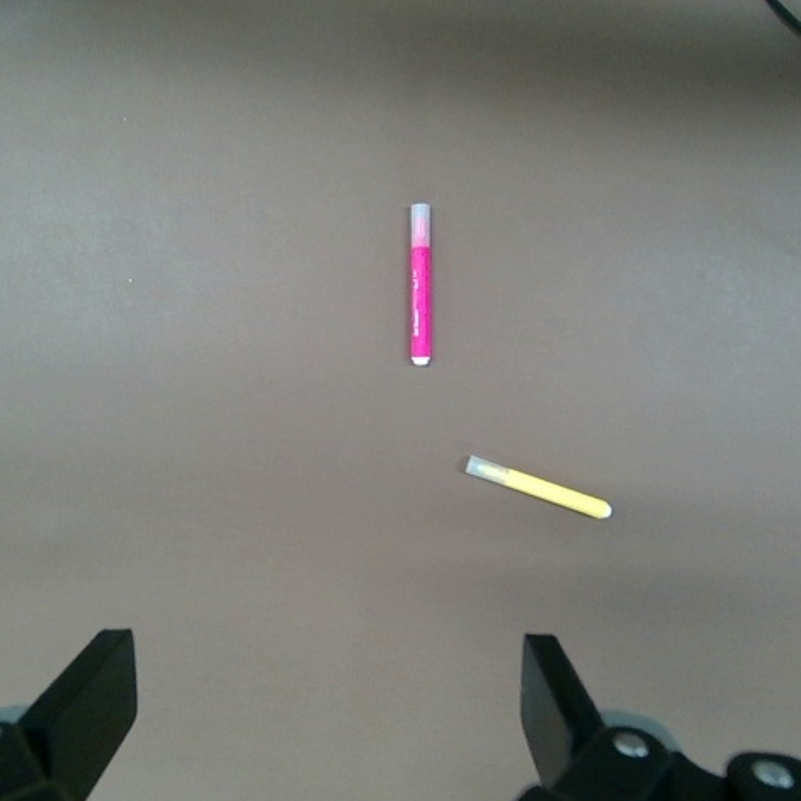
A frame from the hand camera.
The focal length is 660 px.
Q1. With the camera's leftward direction counted as positive, is the sideways correction the gripper needs to line up with the pink pen located at (419, 213) positive or negative?
A1. negative

Q2. To drag a selection box from the center of the pink pen located at (419, 213) to the center of the yellow pen located at (499, 475) in top-origin pixel coordinates, would the y displacement be negative or positive?
A2. positive

